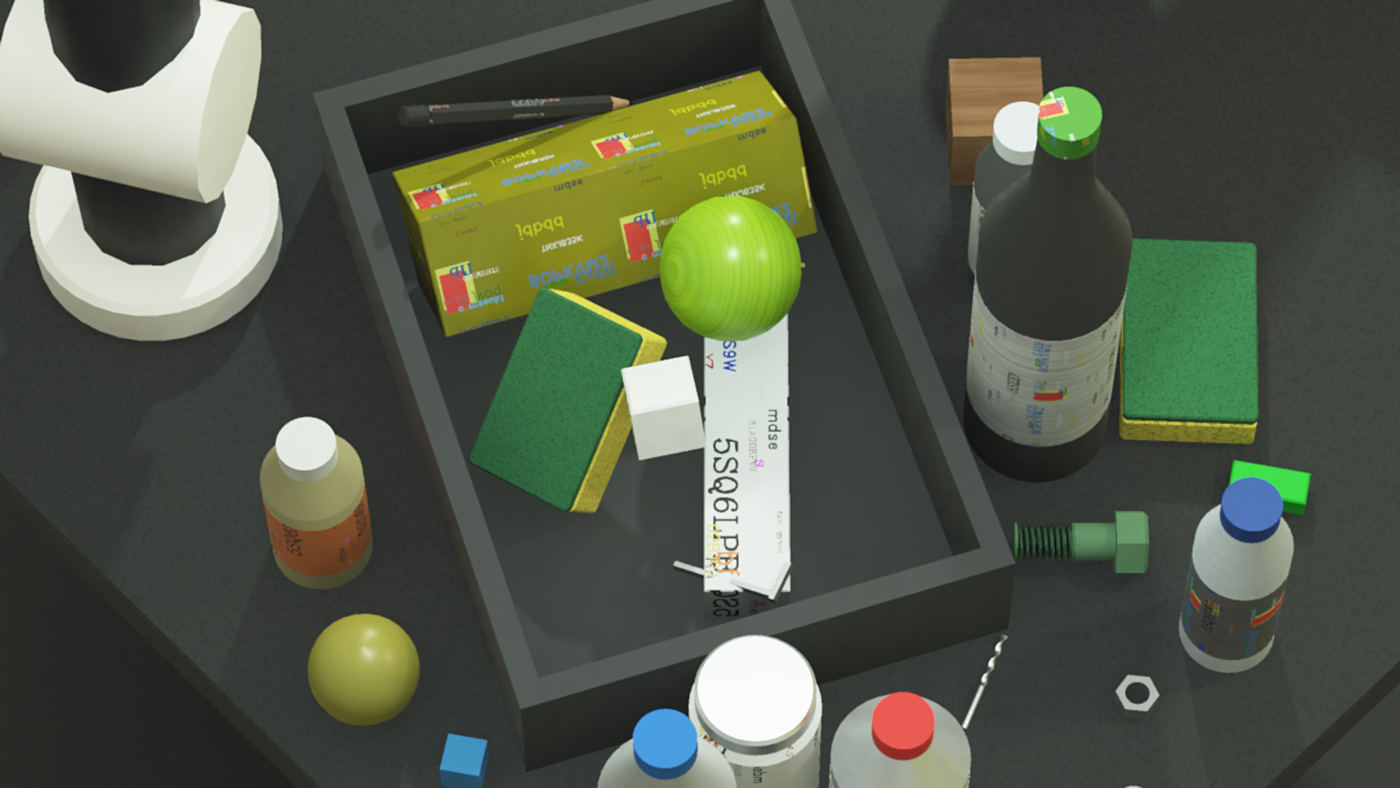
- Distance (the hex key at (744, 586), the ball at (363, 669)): 0.7 feet.
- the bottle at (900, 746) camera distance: 7.4 feet.
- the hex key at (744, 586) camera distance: 7.9 feet.
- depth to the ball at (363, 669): 7.8 feet.
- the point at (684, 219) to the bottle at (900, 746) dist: 1.1 feet.
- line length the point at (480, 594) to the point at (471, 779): 0.3 feet.
